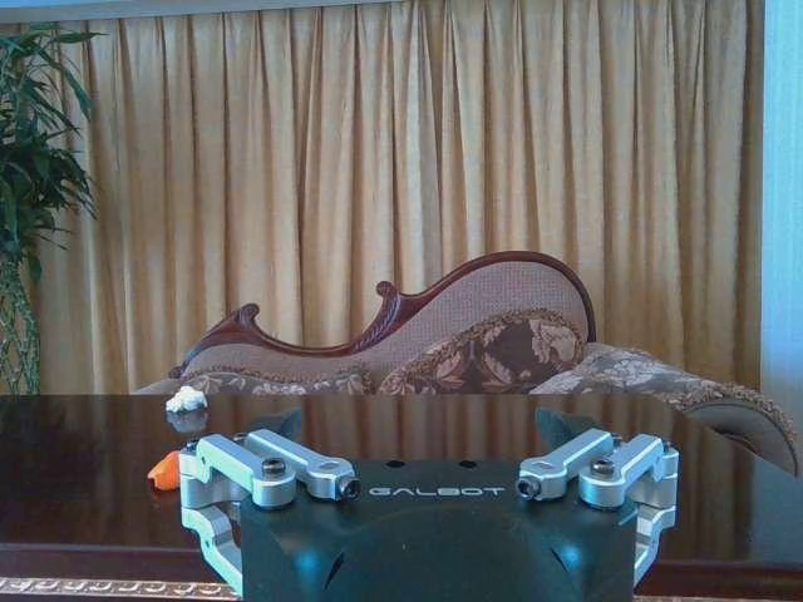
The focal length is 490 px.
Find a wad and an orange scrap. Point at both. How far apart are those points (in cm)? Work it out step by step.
Wad: at (186, 399), depth ≈ 70.7 cm
Orange scrap: at (164, 470), depth ≈ 46.3 cm
Difference across the image ≈ 8.6 cm
Depth difference = 70.7 − 46.3 = 24.4 cm
Straight-line distance = √(difference across the image² + depth difference²) = √(8.6² + 24.4²) = 25.9 cm
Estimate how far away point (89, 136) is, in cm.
253.3
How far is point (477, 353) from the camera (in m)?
1.671
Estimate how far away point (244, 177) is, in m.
2.522
